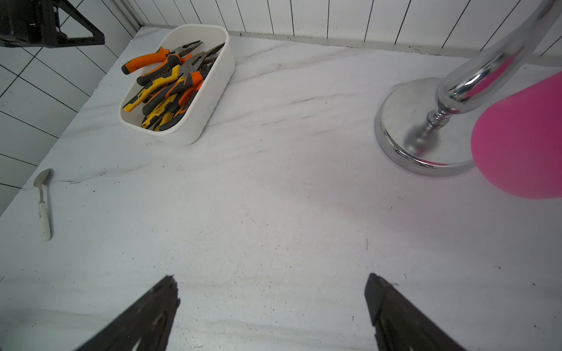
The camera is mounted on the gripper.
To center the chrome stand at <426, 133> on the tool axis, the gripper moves 8.5 inches right and 0.5 inches up.
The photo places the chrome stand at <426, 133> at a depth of 11.0 inches.
